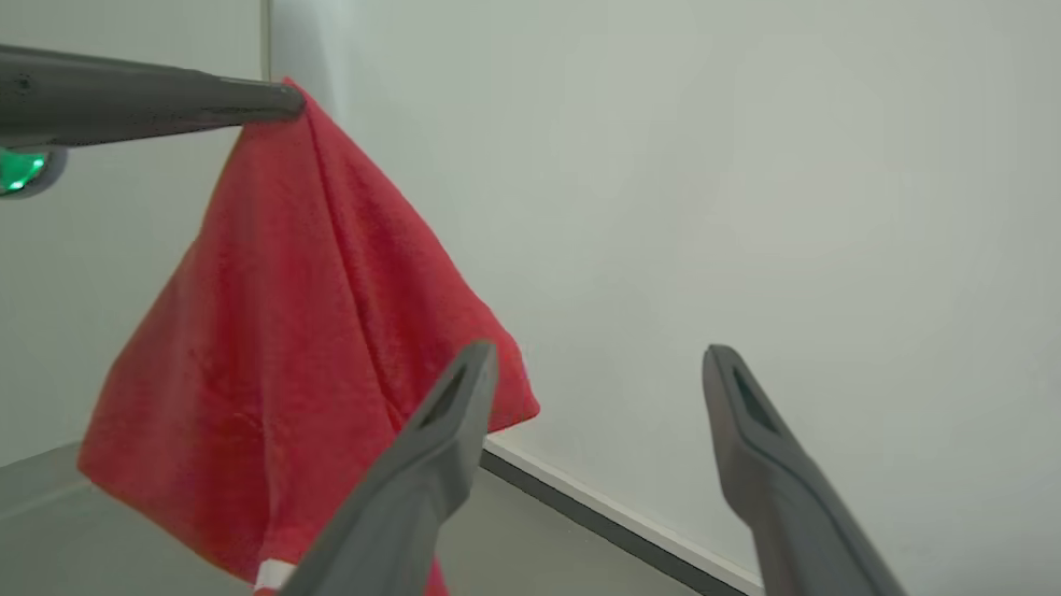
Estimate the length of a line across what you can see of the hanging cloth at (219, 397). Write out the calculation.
True span ~ 14.6 cm
Opposite edges: (100, 486), (435, 237)
Span in pixels = sqrt((435 - 100)**2 + (486 - 237)**2) = 417 px
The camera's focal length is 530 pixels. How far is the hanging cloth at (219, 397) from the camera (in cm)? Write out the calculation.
Distance from the camera = focal length * true span / span in pixels = 530 * 14.6 / 417 = 18.6 cm
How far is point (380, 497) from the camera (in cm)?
7.4
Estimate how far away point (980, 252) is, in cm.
47.5
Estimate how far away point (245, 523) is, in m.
0.188
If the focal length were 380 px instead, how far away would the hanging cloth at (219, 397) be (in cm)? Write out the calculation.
Distance from the camera = focal length * true span / span in pixels = 380 * 14.6 / 417 = 13.3 cm
